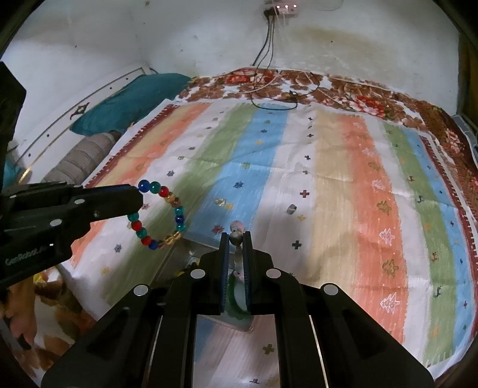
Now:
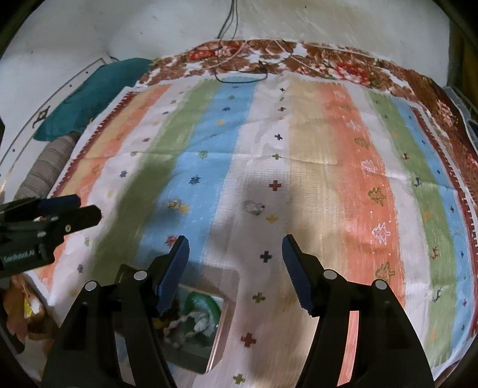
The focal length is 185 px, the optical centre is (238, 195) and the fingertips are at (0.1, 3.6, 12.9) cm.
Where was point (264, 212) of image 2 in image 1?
[295, 212]
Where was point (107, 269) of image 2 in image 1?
[149, 250]
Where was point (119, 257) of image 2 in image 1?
[163, 239]
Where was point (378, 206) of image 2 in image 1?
[385, 215]
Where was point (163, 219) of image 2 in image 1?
[210, 213]
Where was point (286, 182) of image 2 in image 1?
[312, 192]
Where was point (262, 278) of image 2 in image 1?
[293, 261]
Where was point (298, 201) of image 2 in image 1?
[322, 206]
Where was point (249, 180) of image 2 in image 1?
[284, 188]
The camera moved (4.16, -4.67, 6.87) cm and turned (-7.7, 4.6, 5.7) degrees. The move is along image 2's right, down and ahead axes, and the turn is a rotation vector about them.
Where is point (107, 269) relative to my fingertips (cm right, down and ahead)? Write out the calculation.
Match in image 1: (149, 250)
Lens distortion: too large to triangulate
Depth ≈ 23.4 cm
Right of the camera ≈ -22.2 cm
Down from the camera ≈ 12.5 cm
From the fingertips = (right, down, depth) - fingertips = (-22.2, 12.5, 23.4) - (0.1, 3.6, 12.9) = (-22.3, 8.9, 10.5) cm
Would the fingertips close on that exact spot? no
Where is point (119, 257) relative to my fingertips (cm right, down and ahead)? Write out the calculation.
Match in image 1: (163, 239)
Lens distortion: too large to triangulate
Depth ≈ 24.7 cm
Right of the camera ≈ -19.9 cm
Down from the camera ≈ 10.4 cm
From the fingertips = (right, down, depth) - fingertips = (-19.9, 10.4, 24.7) - (0.1, 3.6, 12.9) = (-20.0, 6.8, 11.8) cm
Would the fingertips close on that exact spot? no
